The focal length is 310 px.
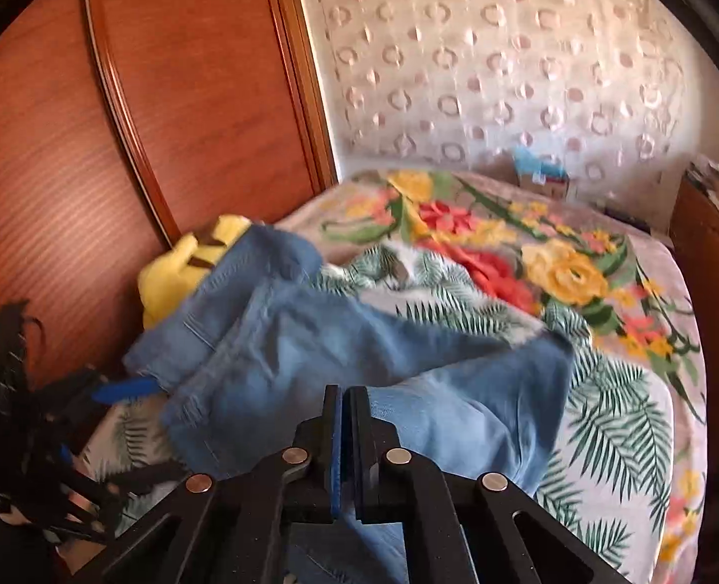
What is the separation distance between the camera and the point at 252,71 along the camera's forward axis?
814 millimetres

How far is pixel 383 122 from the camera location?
1.923m

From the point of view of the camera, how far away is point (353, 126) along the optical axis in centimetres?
202.7

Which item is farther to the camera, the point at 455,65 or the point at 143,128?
the point at 455,65

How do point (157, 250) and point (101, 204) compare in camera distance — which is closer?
point (101, 204)

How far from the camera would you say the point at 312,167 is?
4.095ft

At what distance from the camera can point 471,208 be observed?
111.2 cm

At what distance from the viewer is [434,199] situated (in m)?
1.149

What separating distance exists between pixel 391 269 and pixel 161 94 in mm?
771

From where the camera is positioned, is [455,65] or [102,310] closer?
[102,310]

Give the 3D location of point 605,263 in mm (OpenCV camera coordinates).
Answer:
(825, -110, 820)

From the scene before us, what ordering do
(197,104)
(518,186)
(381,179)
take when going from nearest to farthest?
(197,104), (381,179), (518,186)

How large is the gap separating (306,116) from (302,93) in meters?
0.102

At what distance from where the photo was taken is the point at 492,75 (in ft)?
4.547

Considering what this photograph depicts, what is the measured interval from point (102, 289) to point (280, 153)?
75.7cm

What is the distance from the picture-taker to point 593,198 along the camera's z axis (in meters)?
1.491

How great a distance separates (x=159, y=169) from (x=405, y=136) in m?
1.674

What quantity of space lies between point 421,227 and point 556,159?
127.5 cm

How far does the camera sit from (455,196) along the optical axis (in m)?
1.162

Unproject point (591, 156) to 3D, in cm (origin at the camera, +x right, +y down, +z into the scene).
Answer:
(138.9, -83.5, 136.9)

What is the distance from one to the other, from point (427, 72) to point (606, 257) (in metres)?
1.460

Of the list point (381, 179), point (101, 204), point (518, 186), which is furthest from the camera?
point (518, 186)

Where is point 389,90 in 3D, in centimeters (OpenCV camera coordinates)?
(20.1, -130.4, 173.3)
